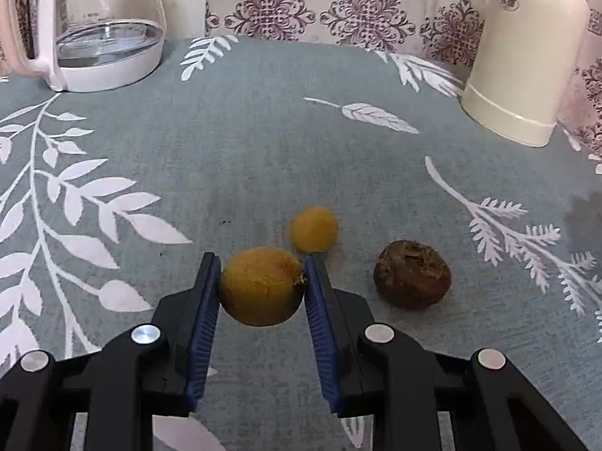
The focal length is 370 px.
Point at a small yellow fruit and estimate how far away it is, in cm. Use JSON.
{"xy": [313, 230], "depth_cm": 19.6}
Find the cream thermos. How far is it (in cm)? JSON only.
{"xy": [530, 36], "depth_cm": 28.4}
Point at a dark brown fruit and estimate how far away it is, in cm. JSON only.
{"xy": [412, 275], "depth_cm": 16.8}
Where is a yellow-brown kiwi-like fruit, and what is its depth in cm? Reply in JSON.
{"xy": [261, 288], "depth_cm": 10.6}
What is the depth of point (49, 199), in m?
0.221
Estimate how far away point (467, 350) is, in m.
0.149
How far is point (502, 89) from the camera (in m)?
0.329
